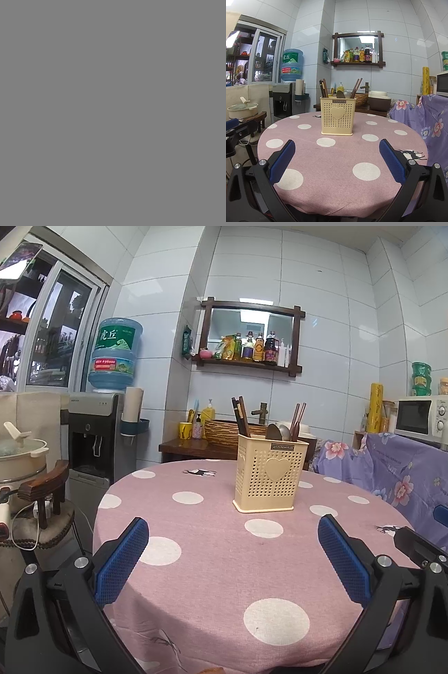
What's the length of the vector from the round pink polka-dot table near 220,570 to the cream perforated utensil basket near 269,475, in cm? 22.5 centimetres
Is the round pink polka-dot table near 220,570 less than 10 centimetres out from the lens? no
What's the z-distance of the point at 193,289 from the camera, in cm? 111.9 centimetres
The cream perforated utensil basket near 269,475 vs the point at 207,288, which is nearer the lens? the cream perforated utensil basket near 269,475
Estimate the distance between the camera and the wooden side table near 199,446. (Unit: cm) 115.6 centimetres
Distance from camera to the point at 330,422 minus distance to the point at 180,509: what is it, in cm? 102.0 centimetres
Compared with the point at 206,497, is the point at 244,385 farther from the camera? yes
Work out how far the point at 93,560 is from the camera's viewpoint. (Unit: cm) 6.8 centimetres
